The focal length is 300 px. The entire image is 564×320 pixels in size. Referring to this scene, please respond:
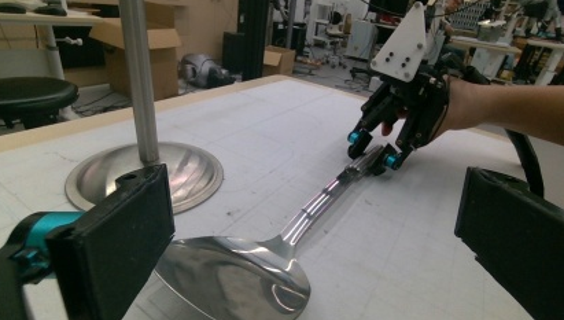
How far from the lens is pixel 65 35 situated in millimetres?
2028

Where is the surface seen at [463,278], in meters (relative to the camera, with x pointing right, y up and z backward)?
(0.147, -0.096, -0.239)

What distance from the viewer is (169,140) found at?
38.6 cm

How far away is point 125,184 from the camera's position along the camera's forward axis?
0.247 feet

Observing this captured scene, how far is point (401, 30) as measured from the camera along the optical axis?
31.3 cm

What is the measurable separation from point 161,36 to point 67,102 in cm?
110.4

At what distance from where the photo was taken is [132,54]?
9.88 inches

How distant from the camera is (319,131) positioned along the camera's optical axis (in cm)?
47.9

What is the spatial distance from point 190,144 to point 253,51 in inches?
47.84

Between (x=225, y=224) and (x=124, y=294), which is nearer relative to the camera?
(x=124, y=294)

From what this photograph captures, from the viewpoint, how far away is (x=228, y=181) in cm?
31.9

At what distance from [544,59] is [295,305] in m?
5.356

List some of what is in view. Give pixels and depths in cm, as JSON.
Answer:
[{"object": "spatula", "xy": [268, 271], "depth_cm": 19.5}, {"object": "stand", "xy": [140, 99], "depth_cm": 27.1}]

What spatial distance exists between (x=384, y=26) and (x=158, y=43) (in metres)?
2.866

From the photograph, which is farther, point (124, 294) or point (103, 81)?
point (103, 81)

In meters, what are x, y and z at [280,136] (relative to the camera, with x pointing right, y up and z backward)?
(-0.002, 0.034, -0.438)

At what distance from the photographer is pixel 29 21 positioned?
113.7 centimetres

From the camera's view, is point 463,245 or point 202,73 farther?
point 202,73
